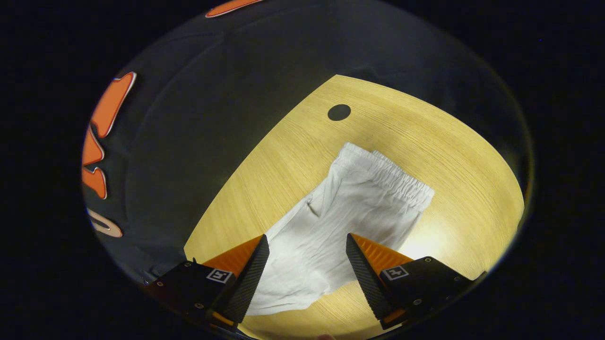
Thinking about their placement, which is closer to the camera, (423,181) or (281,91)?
(423,181)

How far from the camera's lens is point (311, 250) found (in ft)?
0.719

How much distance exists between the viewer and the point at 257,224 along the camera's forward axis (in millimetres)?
312

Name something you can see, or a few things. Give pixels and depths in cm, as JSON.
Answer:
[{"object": "desk", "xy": [425, 142], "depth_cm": 20.0}, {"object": "gathered waist", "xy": [401, 182], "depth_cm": 18.9}]

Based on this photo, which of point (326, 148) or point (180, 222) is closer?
point (326, 148)

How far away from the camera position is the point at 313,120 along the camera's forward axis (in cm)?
35.1

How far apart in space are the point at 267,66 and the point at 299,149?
0.817 feet

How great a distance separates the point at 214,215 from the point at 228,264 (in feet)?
1.394

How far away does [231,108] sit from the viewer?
11.84 inches

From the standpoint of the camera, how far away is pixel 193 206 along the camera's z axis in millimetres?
424

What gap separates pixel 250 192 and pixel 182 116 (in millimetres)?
273

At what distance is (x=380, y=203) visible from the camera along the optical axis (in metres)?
0.196

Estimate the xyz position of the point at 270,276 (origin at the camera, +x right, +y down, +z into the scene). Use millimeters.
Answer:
(-65, 226, 227)

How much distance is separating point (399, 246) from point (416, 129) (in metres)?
0.233

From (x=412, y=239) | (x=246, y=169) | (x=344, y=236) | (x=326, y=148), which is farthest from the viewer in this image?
(x=246, y=169)

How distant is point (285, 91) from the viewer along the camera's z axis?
35.0 cm

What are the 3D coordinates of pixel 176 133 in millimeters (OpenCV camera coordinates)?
(-296, -107, 248)

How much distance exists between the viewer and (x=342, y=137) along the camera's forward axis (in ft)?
0.955
